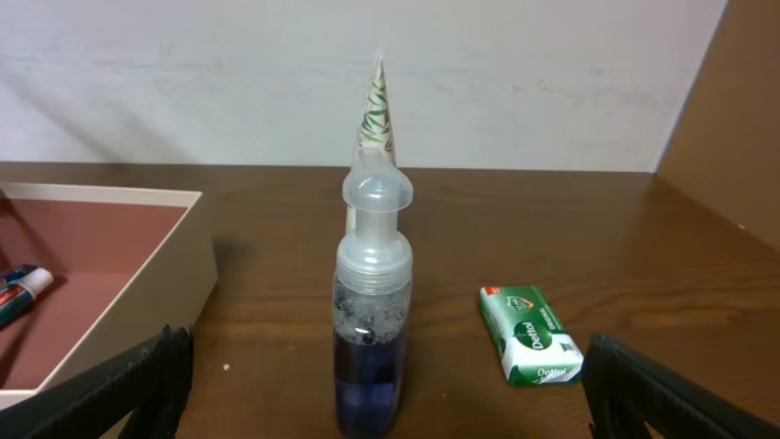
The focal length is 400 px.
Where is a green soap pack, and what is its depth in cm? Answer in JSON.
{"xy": [540, 355], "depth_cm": 28.1}
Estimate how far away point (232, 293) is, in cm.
35.6
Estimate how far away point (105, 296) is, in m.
0.339
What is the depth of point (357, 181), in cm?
17.2
